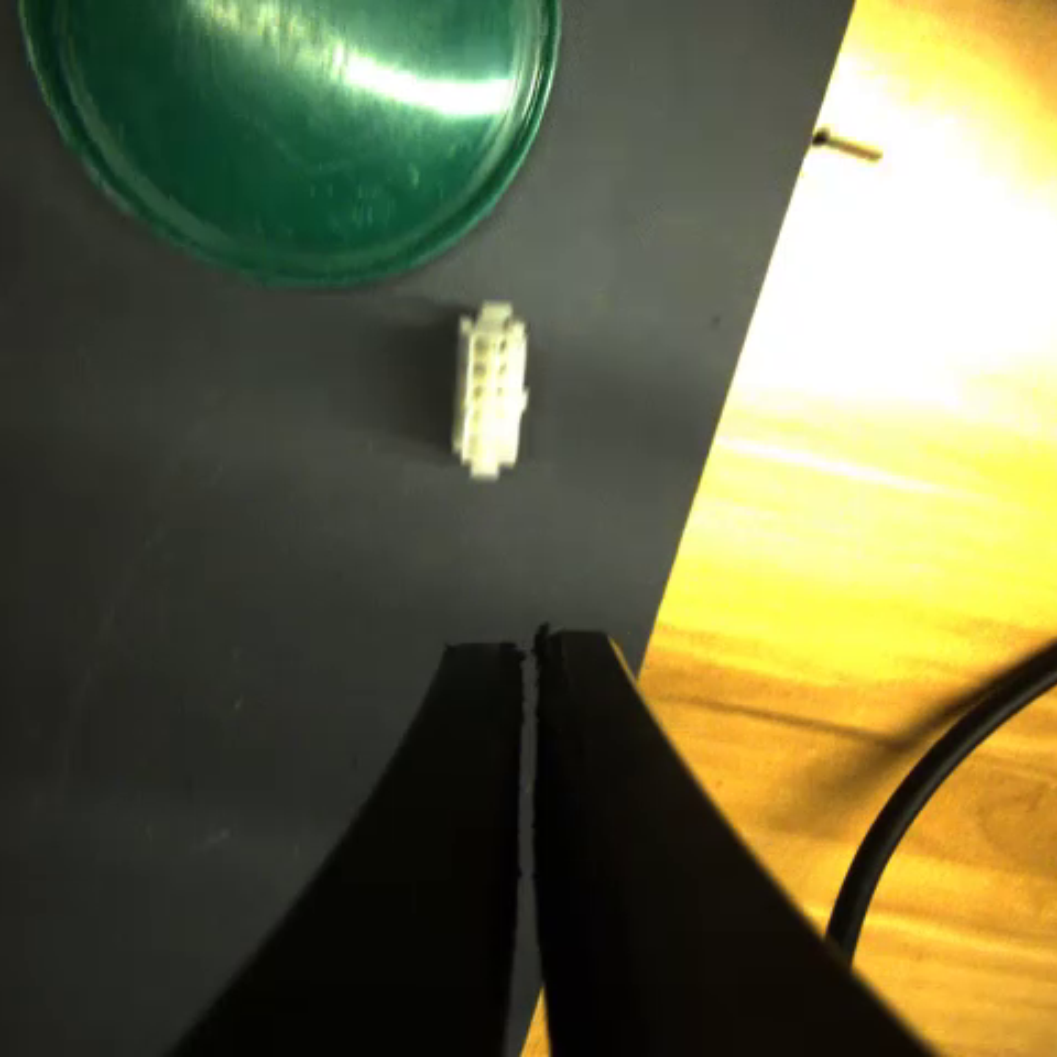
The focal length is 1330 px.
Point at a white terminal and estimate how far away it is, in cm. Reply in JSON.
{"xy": [489, 406], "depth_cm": 22.8}
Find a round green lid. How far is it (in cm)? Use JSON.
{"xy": [309, 142], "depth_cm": 22.0}
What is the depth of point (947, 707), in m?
0.276
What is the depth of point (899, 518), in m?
0.259
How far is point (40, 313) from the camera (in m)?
0.225
